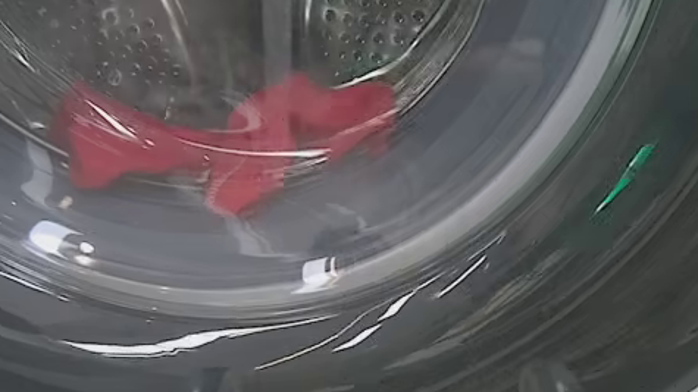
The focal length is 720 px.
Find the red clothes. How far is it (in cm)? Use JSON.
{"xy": [229, 138], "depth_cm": 35.0}
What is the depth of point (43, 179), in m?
0.33
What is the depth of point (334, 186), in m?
0.35
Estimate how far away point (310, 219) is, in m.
0.34
